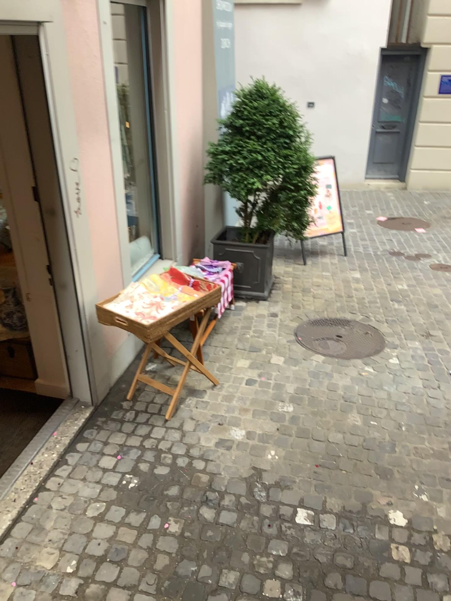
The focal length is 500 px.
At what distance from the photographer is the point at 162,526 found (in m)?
2.46

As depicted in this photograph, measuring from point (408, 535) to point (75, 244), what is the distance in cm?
228

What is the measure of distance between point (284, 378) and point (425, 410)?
3.13 feet

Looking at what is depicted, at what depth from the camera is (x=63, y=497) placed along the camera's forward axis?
2.60 m

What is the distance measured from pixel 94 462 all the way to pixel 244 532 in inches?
37.1

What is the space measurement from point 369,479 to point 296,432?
1.69 ft

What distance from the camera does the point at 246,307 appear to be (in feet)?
15.3

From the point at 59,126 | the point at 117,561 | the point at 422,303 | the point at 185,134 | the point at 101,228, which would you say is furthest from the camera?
the point at 422,303

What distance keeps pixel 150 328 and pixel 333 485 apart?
131 centimetres

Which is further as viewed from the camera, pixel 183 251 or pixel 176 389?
pixel 183 251

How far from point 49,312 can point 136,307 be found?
62cm

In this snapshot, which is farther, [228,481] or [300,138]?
[300,138]

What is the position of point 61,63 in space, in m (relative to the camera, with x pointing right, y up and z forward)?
(-0.78, 1.10, 2.39)

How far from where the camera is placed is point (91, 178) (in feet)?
9.07

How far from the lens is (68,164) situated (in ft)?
8.55

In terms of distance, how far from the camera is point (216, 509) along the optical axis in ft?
8.37

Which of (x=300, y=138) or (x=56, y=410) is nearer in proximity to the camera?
(x=56, y=410)

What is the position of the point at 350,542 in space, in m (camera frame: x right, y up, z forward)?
(0.60, -1.18, 2.38)

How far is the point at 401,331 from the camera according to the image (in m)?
4.32

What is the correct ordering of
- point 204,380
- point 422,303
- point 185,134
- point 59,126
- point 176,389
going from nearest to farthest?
point 59,126
point 176,389
point 204,380
point 185,134
point 422,303

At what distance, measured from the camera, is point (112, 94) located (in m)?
2.83

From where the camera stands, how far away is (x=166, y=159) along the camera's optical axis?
406 centimetres

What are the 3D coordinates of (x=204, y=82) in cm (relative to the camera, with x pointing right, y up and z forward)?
(-19, 195, 462)
